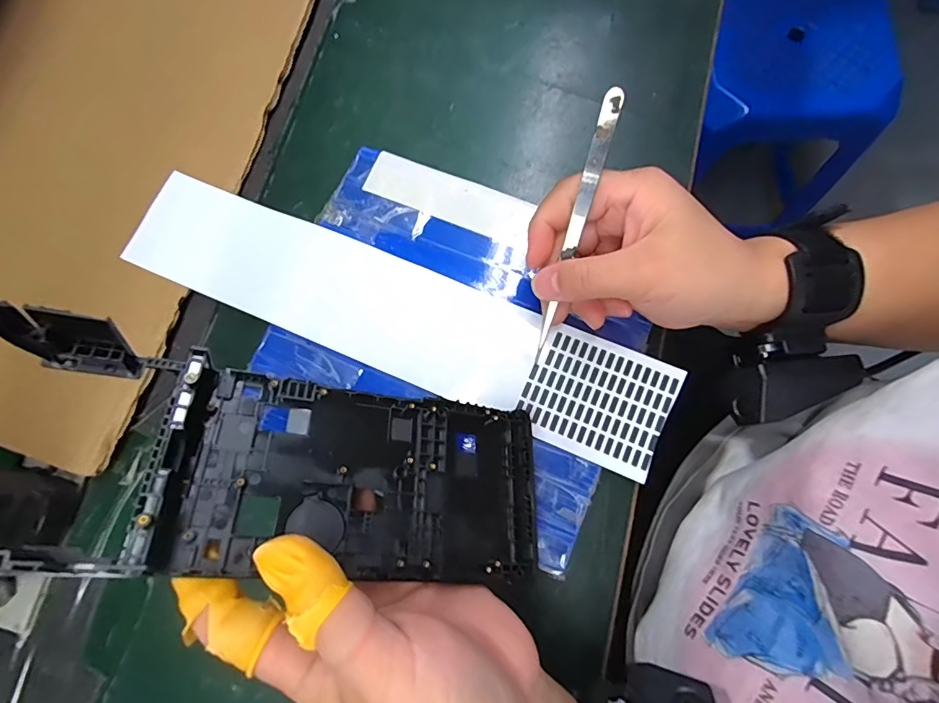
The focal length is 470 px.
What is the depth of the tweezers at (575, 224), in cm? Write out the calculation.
Edge pixels: (615, 85), (537, 362)
Physical span across the line of sight ≈ 14.4 cm
Span in pixels = √((615 − 537)² + (362 − 85)²) = 288 px
Distance = focal length × physical span / span in pixels = 470 × 14.4 / 288 = 23.5 cm
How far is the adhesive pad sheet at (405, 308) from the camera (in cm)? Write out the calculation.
Edge pixels: (148, 210), (662, 431)
Physical span across the line of sight ≈ 32.6 cm
Span in pixels = √((662 − 148)² + (431 − 210)²) = 559 px
Distance = focal length × physical span / span in pixels = 470 × 32.6 / 559 = 27.4 cm
